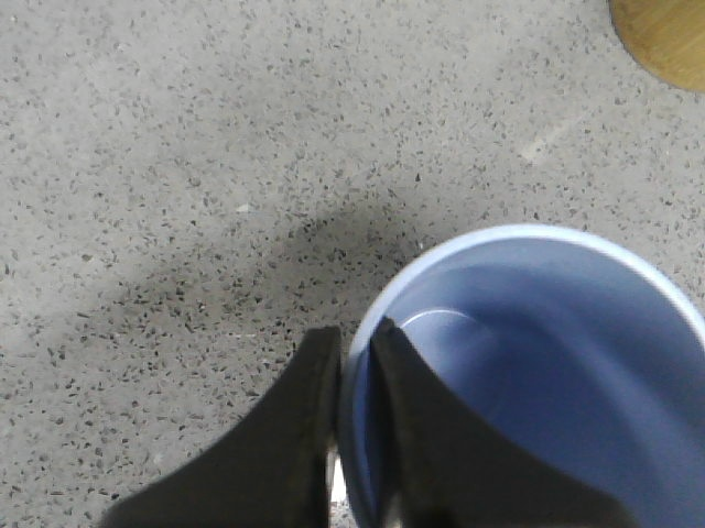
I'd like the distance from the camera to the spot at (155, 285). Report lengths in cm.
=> 20.7 cm
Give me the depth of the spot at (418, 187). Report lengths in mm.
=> 226 mm
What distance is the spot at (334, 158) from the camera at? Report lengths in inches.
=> 8.8 in
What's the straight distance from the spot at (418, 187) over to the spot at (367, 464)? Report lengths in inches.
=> 5.5 in
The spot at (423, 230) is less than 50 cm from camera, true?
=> Yes
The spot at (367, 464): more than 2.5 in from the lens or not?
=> Yes
